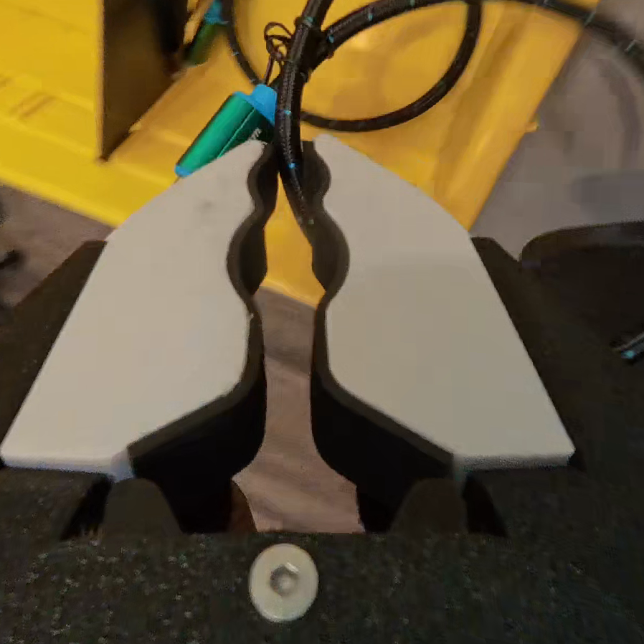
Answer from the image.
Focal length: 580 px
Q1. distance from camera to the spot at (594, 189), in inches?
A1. 10.3 inches

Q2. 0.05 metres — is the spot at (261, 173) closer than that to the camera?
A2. no

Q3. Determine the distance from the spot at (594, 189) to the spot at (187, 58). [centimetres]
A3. 19.4 centimetres

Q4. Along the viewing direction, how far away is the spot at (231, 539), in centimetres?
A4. 5.8 centimetres

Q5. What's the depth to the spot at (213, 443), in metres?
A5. 0.074 metres

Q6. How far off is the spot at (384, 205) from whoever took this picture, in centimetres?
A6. 10.1 centimetres

